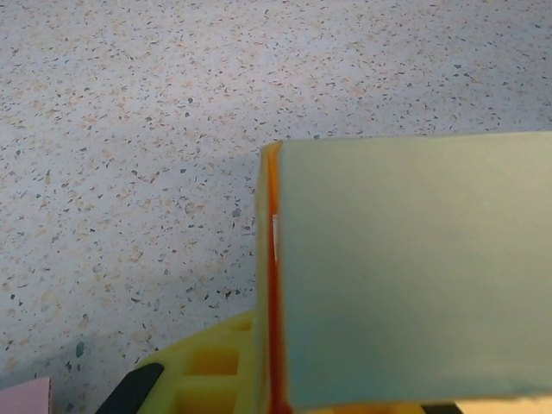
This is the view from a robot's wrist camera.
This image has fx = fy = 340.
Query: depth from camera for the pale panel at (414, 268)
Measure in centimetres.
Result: Depth: 5.0 cm.
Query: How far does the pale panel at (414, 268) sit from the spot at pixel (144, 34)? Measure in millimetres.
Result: About 254 mm apart.
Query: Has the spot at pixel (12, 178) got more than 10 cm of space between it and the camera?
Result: Yep.
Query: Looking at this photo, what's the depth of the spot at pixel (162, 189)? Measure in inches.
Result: Approximately 6.7 in.
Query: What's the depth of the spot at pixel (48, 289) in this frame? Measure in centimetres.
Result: Its depth is about 14.5 cm.
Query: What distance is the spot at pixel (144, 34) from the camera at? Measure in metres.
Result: The depth is 0.236 m.
